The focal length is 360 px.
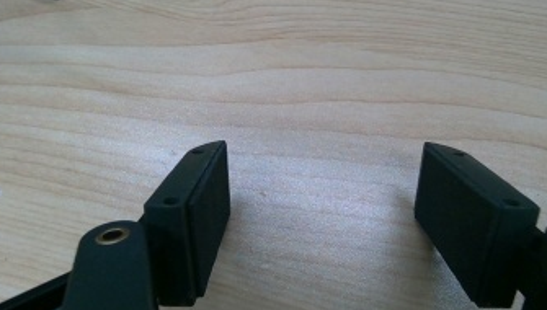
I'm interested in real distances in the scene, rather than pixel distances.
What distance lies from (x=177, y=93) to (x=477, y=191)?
4.14 inches

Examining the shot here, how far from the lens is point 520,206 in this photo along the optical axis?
0.063 metres

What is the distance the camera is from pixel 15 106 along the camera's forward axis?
0.134 meters

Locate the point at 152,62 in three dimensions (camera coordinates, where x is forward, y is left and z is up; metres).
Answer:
(0.142, 0.047, 0.036)

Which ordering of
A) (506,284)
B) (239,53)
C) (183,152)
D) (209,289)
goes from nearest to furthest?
(506,284), (209,289), (183,152), (239,53)

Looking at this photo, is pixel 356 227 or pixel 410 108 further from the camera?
pixel 410 108

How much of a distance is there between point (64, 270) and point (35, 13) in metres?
0.115

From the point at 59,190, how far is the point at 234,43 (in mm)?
82

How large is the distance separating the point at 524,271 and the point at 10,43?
0.188m

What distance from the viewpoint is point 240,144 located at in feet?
0.403

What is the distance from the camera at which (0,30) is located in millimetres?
153

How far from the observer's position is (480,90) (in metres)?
0.130

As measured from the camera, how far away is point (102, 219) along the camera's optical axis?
0.112m

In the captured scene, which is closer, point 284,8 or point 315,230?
point 315,230

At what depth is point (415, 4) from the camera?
15.4 cm

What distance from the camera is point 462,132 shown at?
0.398ft

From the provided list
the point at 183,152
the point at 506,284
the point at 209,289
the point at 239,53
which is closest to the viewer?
the point at 506,284

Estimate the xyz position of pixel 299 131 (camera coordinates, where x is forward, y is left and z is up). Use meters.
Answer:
(0.124, -0.009, 0.008)

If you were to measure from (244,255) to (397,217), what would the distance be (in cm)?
4.8

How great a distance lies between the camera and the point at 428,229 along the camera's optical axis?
97mm

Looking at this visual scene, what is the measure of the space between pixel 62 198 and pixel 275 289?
7.3cm

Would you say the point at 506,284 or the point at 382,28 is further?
the point at 382,28

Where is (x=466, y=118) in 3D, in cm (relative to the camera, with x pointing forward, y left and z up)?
(12.4, -7.0, 1.3)
